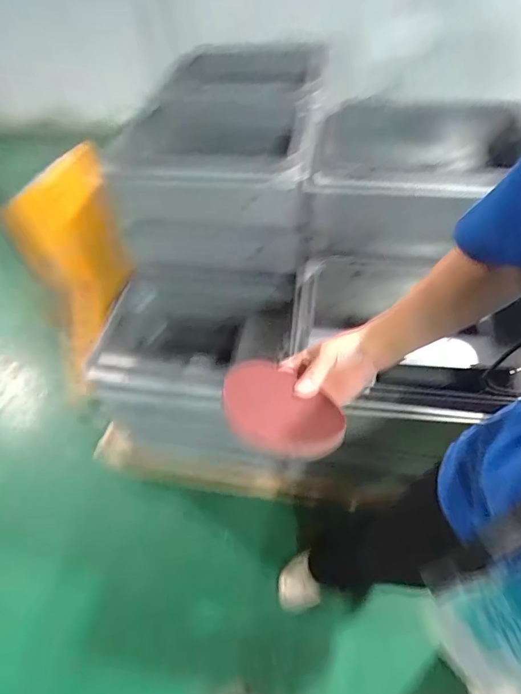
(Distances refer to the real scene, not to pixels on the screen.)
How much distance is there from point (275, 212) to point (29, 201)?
69.8cm

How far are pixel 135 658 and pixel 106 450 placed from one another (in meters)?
0.681

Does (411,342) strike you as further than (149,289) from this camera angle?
No

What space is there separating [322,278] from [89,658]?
4.447ft

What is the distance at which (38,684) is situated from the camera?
1191 millimetres

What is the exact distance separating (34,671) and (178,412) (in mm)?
1032

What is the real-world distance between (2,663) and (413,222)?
165.9 centimetres

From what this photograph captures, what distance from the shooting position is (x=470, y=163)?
1.008m

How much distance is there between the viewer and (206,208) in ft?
2.859

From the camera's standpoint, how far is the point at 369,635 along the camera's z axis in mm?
1022

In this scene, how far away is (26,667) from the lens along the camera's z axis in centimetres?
121.2

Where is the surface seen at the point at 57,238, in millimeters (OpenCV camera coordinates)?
(-616, -329, 1221)

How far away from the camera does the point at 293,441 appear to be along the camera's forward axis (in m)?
0.337

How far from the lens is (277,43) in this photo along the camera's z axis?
4.474 ft

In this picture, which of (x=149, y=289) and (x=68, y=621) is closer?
(x=149, y=289)

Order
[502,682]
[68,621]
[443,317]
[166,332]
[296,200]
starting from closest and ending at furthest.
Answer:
[502,682], [443,317], [296,200], [166,332], [68,621]

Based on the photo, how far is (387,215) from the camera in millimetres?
797

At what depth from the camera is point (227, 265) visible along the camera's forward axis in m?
0.986

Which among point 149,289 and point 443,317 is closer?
point 443,317

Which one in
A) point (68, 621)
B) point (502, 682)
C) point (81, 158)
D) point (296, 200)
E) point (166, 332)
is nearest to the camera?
point (502, 682)

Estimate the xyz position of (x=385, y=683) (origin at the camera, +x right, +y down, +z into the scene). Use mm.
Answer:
(292, 789, 945)

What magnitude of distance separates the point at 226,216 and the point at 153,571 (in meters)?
1.198

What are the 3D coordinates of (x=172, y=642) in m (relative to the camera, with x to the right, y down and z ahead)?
(-0.278, 0.932, 1.270)
